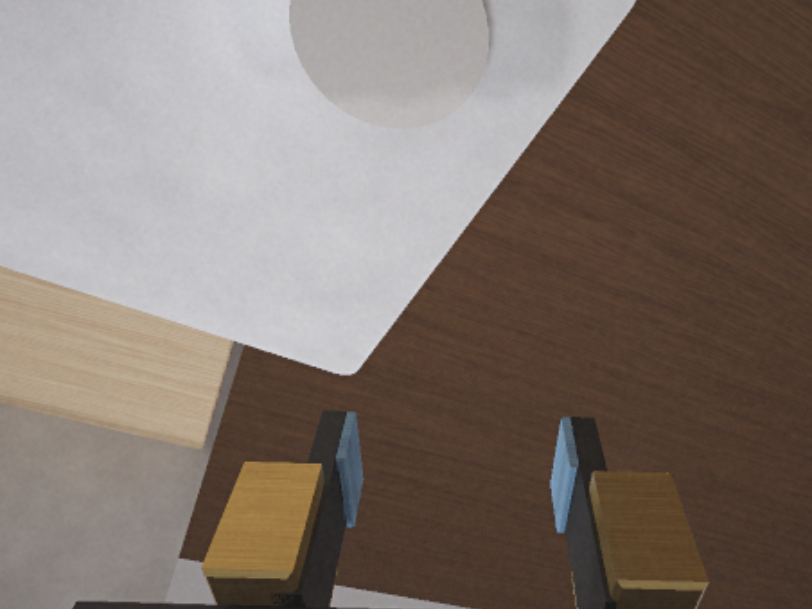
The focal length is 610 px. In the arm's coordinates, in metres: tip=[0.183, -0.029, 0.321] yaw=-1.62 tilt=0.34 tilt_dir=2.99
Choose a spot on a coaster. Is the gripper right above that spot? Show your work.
Coaster: at (390, 31)
Where the gripper would land: (486, 4)
Gap right in the image: about -0.044 m
Gap up in the image: about -0.011 m
Image right, in the arm's axes = (cos(yaw), sin(yaw)) = (cos(-1.62), sin(-1.62)) = (-0.049, -0.999)
Image up, in the arm's axes = (-sin(yaw), cos(yaw)) = (0.999, -0.049)
Move = gap right * image right + gap up * image up = -0.044 * (-0.049, -0.999) + (-0.011) * (0.999, -0.049) = (-0.009, 0.044) m
New position = tip + move = (0.183, -0.029) + (-0.009, 0.044) = (0.174, 0.015) m
Distance to move = sqrt((-0.009)^2 + 0.044^2) = 0.045 m
Lined up (within 0.02 m)? 0.045 >= 0.02, so no
